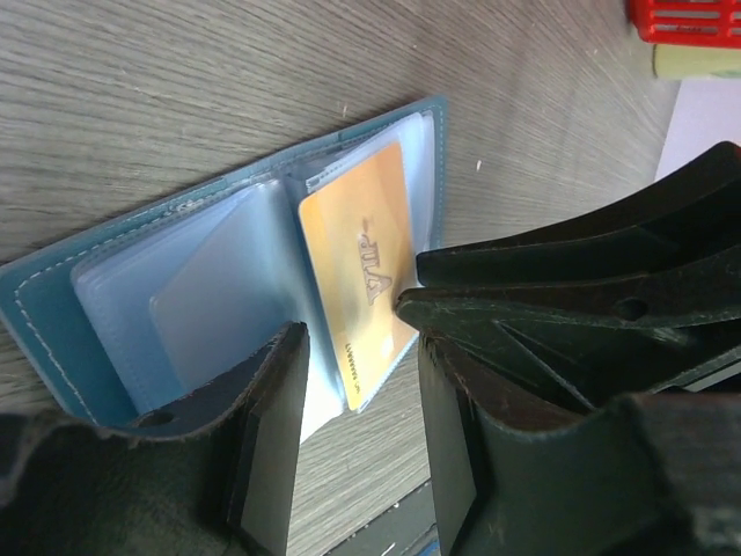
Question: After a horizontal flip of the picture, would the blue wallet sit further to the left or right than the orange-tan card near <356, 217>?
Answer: right

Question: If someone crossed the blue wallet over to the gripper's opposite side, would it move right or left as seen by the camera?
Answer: right

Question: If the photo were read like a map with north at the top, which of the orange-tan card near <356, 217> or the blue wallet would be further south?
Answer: the blue wallet

